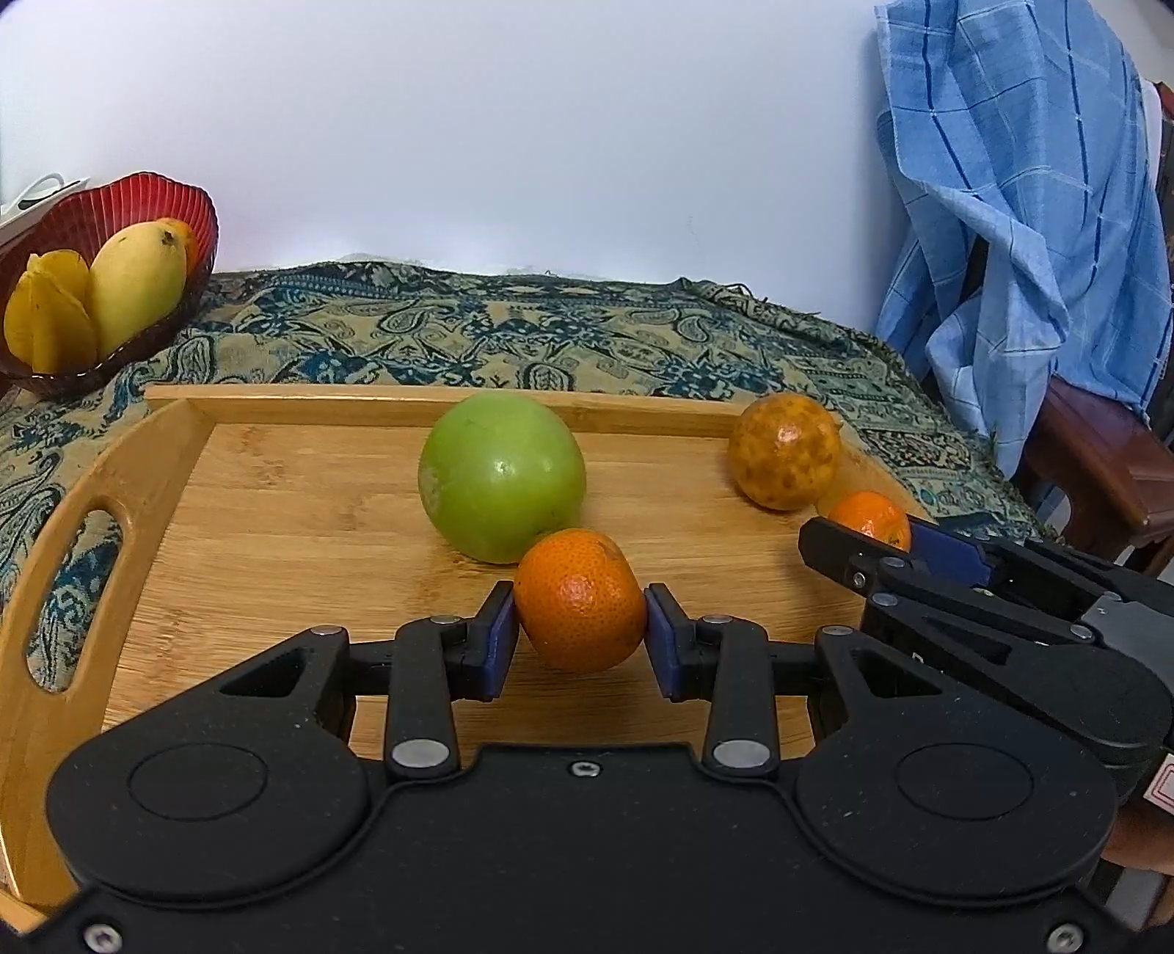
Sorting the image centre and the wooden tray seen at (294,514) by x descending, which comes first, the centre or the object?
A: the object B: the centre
B
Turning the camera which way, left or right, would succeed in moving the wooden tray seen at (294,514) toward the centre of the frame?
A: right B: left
B
